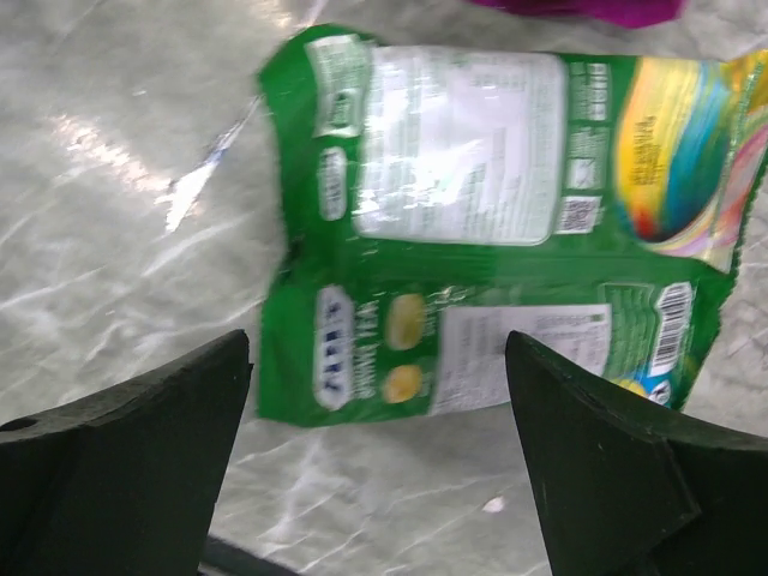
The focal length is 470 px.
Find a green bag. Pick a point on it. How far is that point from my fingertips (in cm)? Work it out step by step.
Where the fingertips would meet: pixel (376, 344), depth ≈ 14.9 cm
Green bag: pixel (475, 197), depth ≈ 13.5 cm
Ahead = object depth - fingertip depth = 13.5 - 14.9 = -1.4 cm
Right of the fingertips ≈ 2.9 cm
Down from the fingertips ≈ -4.4 cm
Distance = sqrt(ahead^2 + right^2 + down^2) = sqrt((-1.4)^2 + 2.9^2 + (-4.4)^2) = 5.5 cm
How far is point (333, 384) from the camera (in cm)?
15.7
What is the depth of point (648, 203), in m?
0.145
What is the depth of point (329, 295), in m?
0.147
